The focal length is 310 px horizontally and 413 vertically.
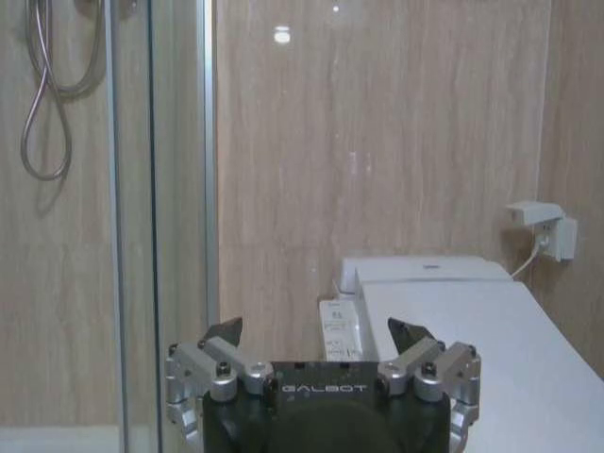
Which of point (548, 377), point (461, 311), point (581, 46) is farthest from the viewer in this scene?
point (581, 46)

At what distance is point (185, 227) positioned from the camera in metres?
0.890

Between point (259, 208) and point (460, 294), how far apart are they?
609 millimetres

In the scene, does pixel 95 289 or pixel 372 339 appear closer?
pixel 372 339

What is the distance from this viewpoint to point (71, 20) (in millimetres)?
936

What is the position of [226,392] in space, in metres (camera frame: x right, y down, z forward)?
(-0.035, 0.055, 0.137)

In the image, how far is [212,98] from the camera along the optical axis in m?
0.952

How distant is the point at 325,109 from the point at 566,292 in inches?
34.03

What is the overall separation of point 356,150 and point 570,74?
0.662 meters

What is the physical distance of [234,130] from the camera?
3.231 ft

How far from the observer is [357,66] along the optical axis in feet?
3.239

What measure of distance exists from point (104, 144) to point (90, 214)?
171 millimetres

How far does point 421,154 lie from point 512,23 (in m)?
0.432

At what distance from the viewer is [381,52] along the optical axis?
987 mm

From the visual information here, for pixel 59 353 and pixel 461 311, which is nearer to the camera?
pixel 461 311

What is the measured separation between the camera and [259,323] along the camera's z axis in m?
1.001

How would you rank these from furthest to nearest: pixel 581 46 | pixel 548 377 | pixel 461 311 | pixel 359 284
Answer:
pixel 581 46
pixel 359 284
pixel 461 311
pixel 548 377

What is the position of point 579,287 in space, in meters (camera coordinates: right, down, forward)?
(0.814, 0.129, 0.895)

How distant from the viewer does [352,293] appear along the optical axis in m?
0.828

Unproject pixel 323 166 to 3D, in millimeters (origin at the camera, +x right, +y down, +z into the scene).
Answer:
(61, -153, 999)

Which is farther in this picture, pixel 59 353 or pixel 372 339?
pixel 59 353

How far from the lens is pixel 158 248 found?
2.005 feet

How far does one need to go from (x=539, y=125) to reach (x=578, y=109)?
131mm
